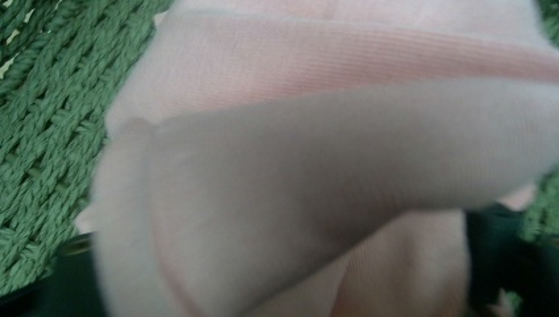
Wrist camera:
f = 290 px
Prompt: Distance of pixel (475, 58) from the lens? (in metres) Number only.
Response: 0.091

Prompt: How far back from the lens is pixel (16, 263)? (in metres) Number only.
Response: 0.104

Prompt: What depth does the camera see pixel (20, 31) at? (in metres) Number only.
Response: 0.113

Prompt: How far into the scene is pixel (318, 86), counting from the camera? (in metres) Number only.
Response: 0.092

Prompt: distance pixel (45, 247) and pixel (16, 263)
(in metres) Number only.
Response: 0.011

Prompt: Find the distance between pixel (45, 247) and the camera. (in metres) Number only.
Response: 0.105

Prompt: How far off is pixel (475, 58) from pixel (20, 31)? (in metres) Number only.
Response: 0.168

